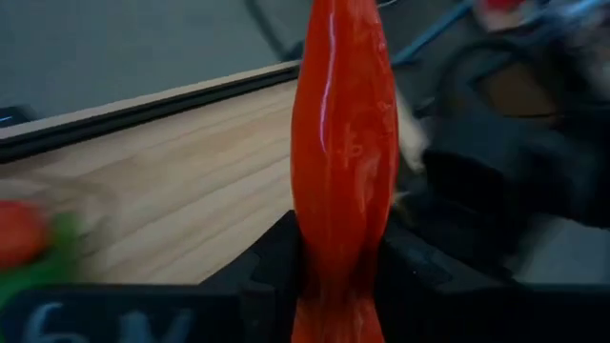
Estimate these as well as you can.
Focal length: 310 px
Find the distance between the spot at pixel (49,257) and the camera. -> 269mm.
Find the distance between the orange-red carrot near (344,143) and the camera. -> 76mm.
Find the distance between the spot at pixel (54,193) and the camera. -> 348mm.
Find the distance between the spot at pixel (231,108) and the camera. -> 513mm.
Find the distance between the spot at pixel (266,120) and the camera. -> 545mm.
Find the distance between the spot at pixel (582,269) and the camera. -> 3044mm.
